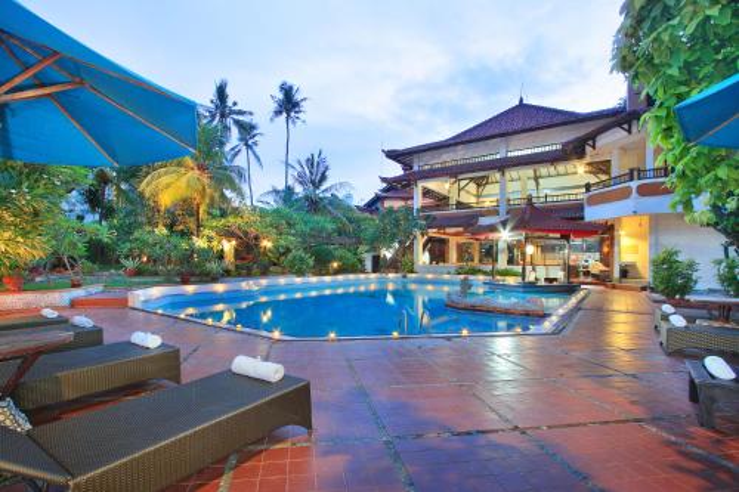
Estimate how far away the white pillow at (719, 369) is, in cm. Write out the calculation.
Edges: (706, 356), (731, 380)
Actual size ≈ 28.0 cm
Apparent size = √((731 − 706)² + (380 − 356)²) = 35 px
Focal length ≈ 380 px
Depth = focal length × actual size / apparent size = 380 × 28.0 / 35 = 304.0 cm
